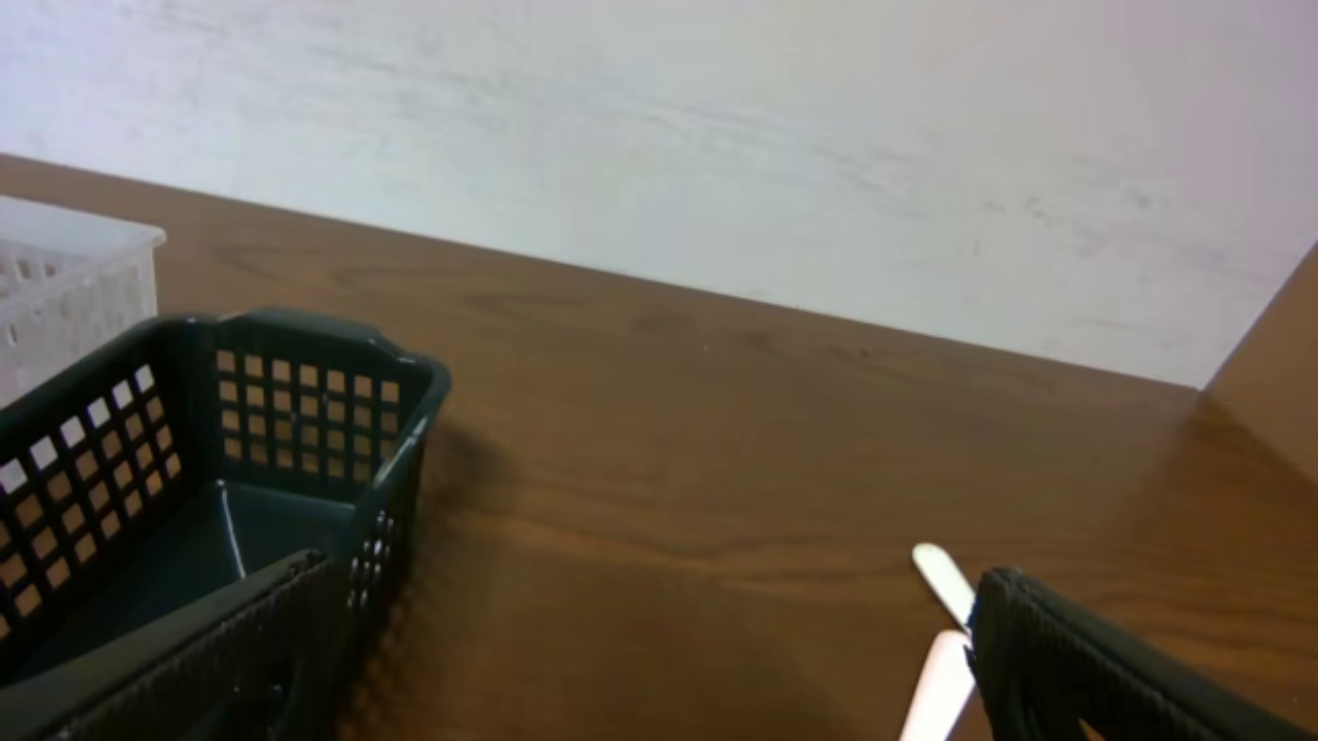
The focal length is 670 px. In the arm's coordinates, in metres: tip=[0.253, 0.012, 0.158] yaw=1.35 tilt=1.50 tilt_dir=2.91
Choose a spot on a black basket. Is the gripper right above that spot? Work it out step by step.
Black basket: pixel (213, 453)
Spot straight below the gripper: below the image
Error right in the image ≈ -0.187 m
Error up in the image ≈ 0.179 m
Image right, in the arm's axes = (cos(yaw), sin(yaw)) = (cos(1.35), sin(1.35)) = (0.219, 0.976)
Image up, in the arm's axes = (-sin(yaw), cos(yaw)) = (-0.976, 0.219)
Move = error right · image right + error up · image up = -0.187 · (0.219, 0.976) + 0.179 · (-0.976, 0.219) = (-0.216, -0.143) m
Goal = tip + move = (0.253, 0.012) + (-0.216, -0.143) = (0.037, -0.131) m
Length of the move = √((-0.216)² + (-0.143)²) = 0.259 m
Lined up (within 0.02 m)? 0.259 ≥ 0.02, so no
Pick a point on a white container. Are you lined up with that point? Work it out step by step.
White container: pixel (93, 297)
Spot straight below the gripper: below the image
Error right in the image ≈ -0.238 m
Error up in the image ≈ 0.200 m
Image right, in the arm's axes = (cos(yaw), sin(yaw)) = (cos(1.35), sin(1.35)) = (0.219, 0.976)
Image up, in the arm's axes = (-sin(yaw), cos(yaw)) = (-0.976, 0.219)
Move = error right · image right + error up · image up = -0.238 · (0.219, 0.976) + 0.200 · (-0.976, 0.219) = (-0.247, -0.188) m
Goal = tip + move = (0.253, 0.012) + (-0.247, -0.188) = (0.006, -0.176) m
Length of the move = √((-0.247)² + (-0.188)²) = 0.310 m
Lined up (within 0.02 m)? 0.310 ≥ 0.02, so no
